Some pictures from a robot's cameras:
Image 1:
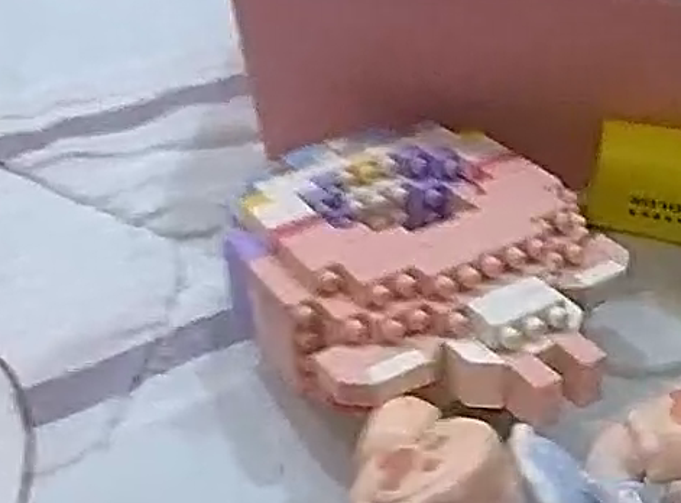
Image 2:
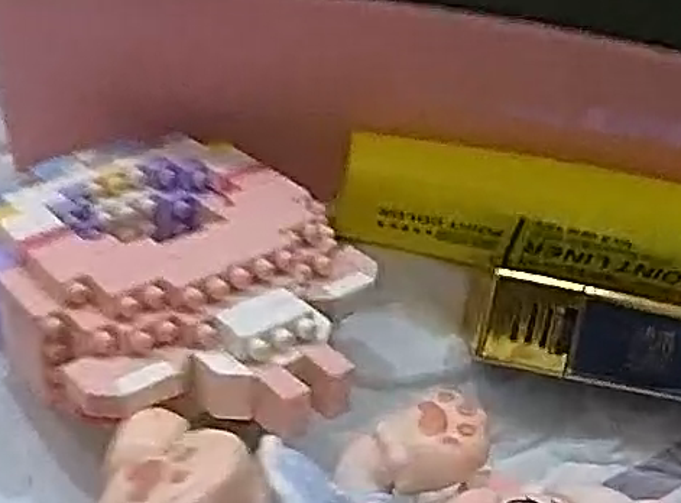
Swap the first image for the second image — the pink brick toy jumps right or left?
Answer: left
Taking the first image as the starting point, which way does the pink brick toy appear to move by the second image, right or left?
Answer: left
